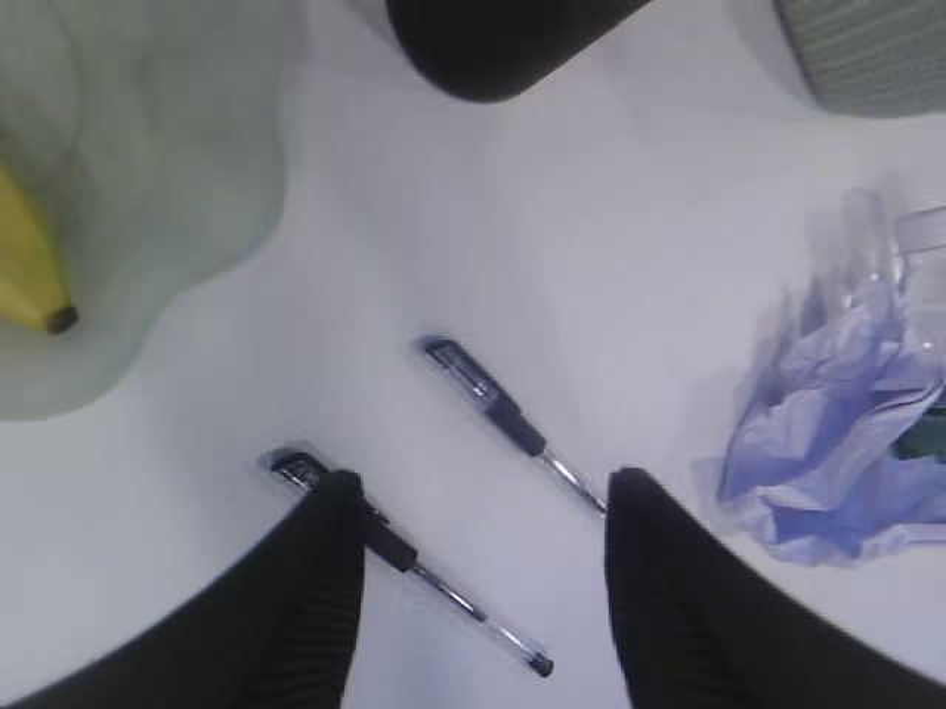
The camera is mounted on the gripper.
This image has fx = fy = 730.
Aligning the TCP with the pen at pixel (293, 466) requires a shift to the left.
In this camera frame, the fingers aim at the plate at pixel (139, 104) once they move up.
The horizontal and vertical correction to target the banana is 130 millimeters to the left and 7 millimeters up.
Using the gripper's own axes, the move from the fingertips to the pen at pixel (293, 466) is 70 millimeters to the left, 72 millimeters down and 134 millimeters forward.
